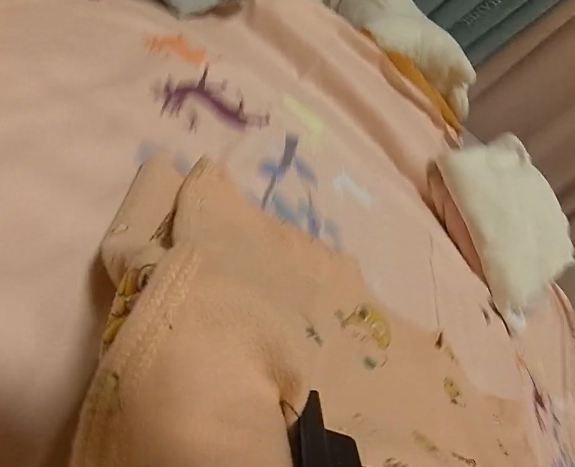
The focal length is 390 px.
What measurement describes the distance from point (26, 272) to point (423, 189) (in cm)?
54.5

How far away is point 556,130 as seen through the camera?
1162 mm

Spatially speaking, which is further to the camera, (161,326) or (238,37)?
(238,37)

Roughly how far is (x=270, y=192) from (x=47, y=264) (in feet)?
0.564

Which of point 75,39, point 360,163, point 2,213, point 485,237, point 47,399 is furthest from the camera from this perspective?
point 485,237

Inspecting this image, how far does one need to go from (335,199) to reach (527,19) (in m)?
1.224

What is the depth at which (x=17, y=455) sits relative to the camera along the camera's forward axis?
0.261 feet

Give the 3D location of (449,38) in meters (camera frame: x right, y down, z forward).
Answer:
(0.334, -0.428, 0.692)

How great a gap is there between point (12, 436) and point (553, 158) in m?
1.637

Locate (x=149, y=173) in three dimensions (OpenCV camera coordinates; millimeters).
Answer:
(-72, -34, 195)

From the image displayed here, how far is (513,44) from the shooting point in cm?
103.9

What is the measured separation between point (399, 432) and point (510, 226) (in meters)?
0.450

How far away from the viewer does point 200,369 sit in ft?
0.307

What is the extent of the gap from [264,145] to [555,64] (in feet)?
4.332

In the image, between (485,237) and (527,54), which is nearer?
(485,237)

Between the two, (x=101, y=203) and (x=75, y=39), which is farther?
(x=75, y=39)

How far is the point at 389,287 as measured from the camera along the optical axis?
31.4 centimetres

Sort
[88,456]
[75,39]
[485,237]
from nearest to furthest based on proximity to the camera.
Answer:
[88,456], [75,39], [485,237]

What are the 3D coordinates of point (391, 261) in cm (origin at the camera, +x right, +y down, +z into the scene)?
(9.7, 2.4, 34.9)

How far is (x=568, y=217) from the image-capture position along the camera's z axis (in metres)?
1.326

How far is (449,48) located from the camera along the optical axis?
67.9 centimetres

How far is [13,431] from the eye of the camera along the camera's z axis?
0.083 metres

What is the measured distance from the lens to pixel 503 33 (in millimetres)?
1031
